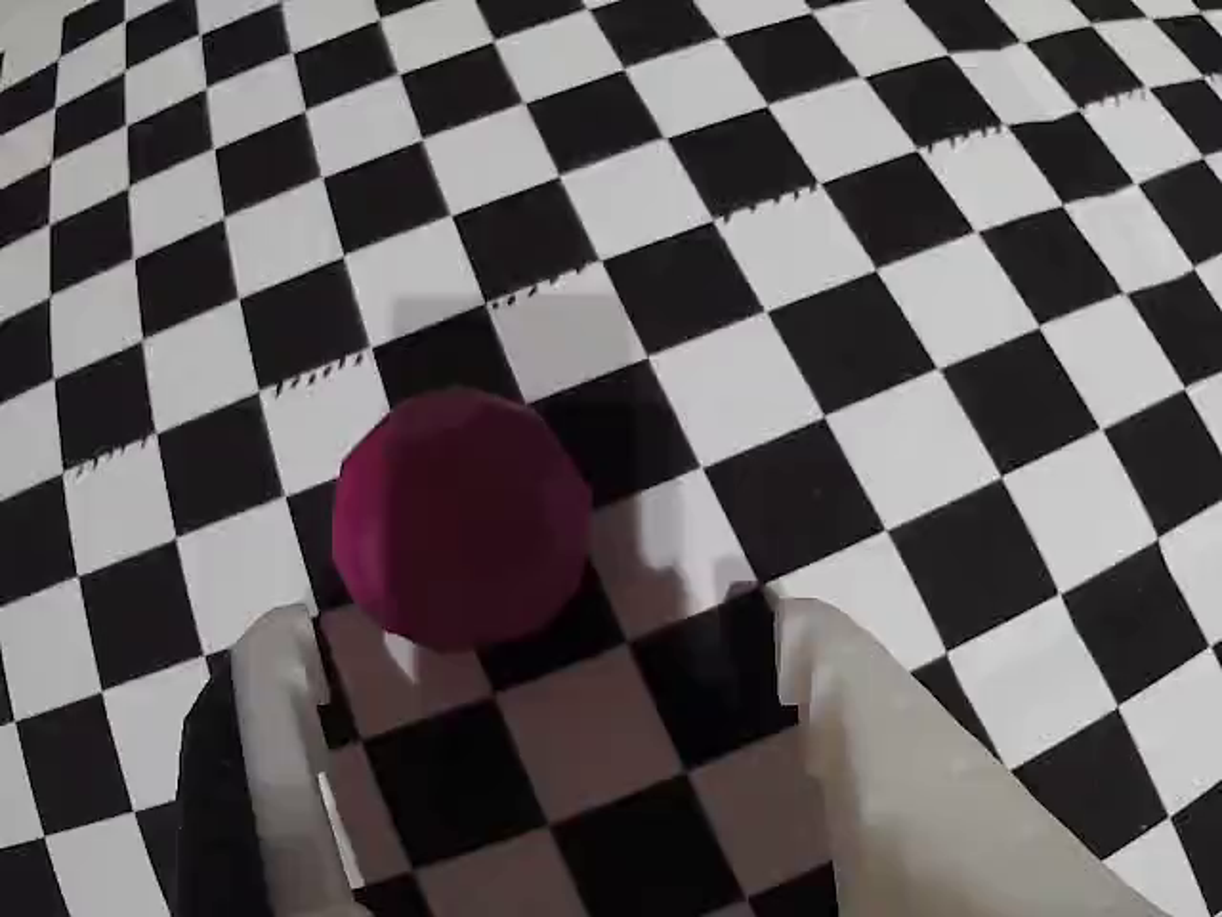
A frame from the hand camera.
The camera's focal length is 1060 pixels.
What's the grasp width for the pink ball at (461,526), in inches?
Something like 1.2 inches.
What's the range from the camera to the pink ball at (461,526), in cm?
Depth: 12.0 centimetres.
